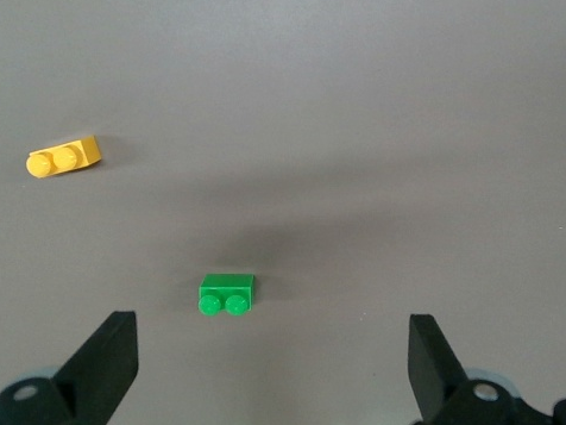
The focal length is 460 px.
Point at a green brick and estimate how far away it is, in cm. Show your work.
Location: (222, 292)
Endpoints: (199, 294), (252, 294)
Apparent size = 252 - 199 = 53 px
Real size ≈ 6.4 cm
Depth = focal length * real size / apparent size = 460 * 6.4 / 53 = 55.5 cm
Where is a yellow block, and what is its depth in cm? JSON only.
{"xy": [69, 156], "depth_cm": 51.5}
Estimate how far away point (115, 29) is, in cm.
53.8
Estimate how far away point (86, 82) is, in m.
0.549
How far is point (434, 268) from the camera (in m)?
0.603
